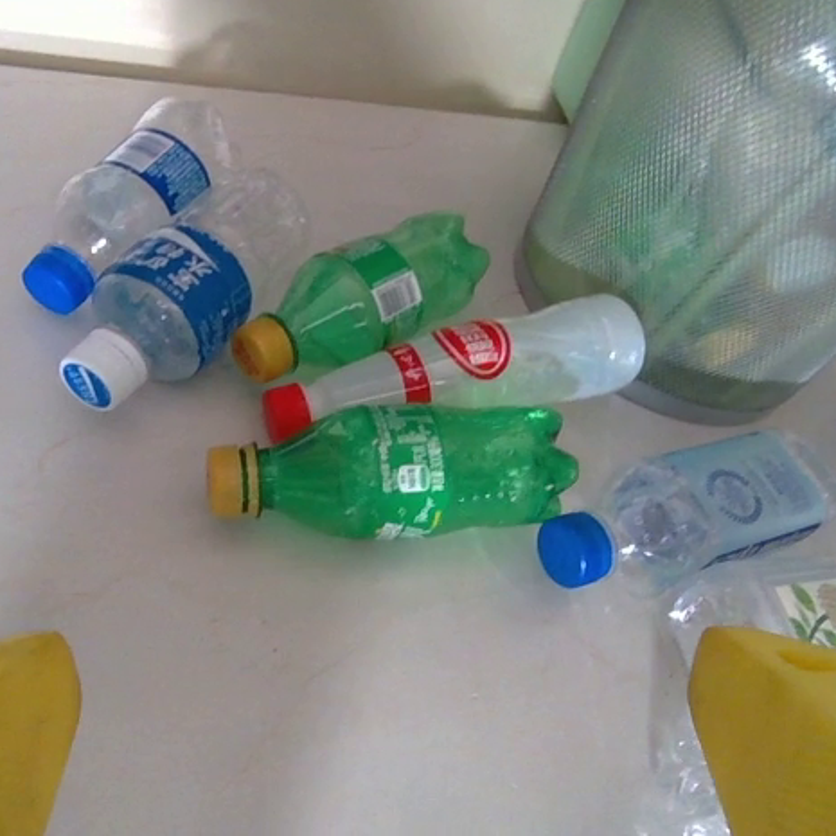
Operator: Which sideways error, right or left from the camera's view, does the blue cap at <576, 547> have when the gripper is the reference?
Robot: right
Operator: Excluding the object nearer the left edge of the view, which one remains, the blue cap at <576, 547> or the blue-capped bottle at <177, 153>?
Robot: the blue cap
